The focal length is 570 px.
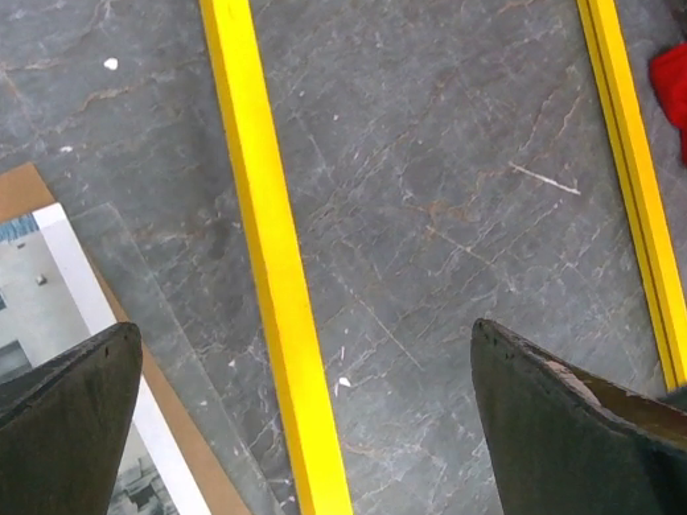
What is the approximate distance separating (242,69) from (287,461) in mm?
216

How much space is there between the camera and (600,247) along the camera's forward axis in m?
0.45

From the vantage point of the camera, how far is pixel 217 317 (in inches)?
12.37

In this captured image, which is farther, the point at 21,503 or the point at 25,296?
the point at 25,296

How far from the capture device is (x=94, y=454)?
112mm

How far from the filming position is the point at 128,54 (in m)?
0.31

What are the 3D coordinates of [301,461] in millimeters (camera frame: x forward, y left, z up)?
(285, 21, -103)

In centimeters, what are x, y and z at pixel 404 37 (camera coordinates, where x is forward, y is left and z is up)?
(39.5, -4.1, 15.1)

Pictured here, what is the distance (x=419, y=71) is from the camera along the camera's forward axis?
1.300 feet

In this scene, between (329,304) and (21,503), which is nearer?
(21,503)

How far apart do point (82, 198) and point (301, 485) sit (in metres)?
0.19

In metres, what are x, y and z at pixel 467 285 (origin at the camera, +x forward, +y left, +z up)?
(0.390, -0.082, -0.019)

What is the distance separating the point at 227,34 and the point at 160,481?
0.768 ft

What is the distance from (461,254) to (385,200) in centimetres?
6.6

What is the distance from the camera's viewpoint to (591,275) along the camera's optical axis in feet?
1.45

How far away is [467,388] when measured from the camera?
37.9 centimetres

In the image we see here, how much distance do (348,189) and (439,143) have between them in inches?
3.13

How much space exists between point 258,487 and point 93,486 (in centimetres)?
21.6

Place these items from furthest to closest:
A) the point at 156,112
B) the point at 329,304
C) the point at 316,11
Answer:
the point at 316,11 → the point at 329,304 → the point at 156,112

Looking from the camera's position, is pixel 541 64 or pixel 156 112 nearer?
pixel 156 112

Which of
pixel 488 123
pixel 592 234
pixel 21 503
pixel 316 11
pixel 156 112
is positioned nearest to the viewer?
pixel 21 503

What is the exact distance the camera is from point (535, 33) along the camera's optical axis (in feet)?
1.47

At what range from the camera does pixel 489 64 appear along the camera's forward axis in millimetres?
424
